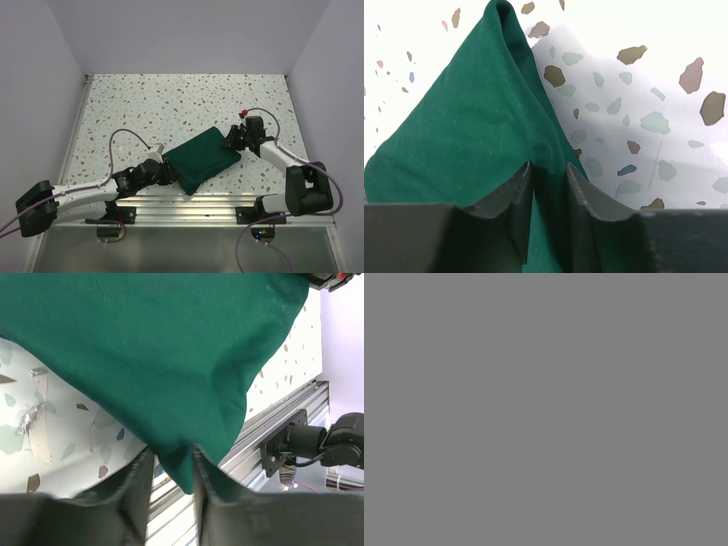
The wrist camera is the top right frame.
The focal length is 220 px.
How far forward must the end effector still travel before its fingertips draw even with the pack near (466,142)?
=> Something like 3.7 cm.
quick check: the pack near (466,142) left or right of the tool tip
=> Left, judging by the image.
